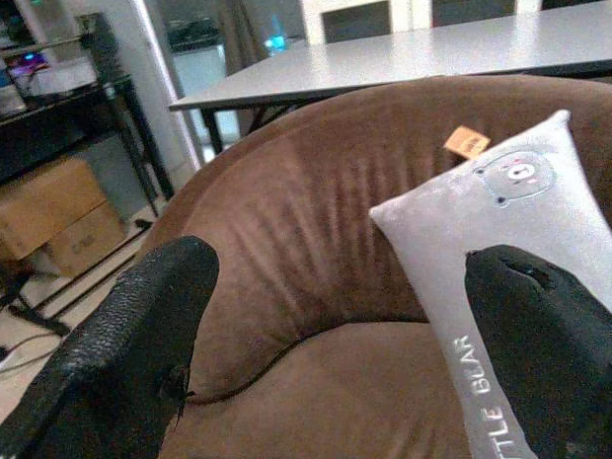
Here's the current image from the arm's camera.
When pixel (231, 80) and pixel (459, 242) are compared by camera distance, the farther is pixel (231, 80).
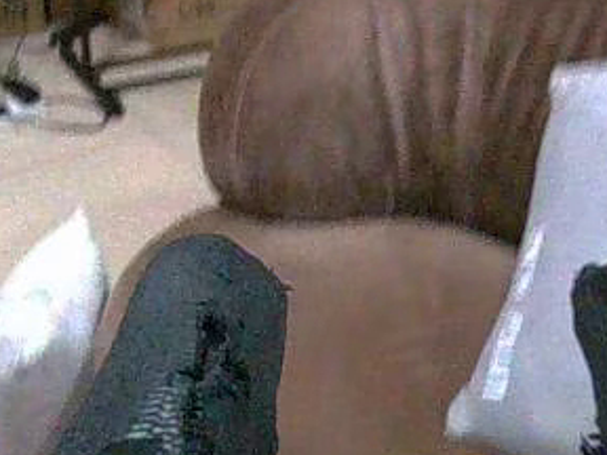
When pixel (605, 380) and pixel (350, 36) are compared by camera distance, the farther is pixel (350, 36).
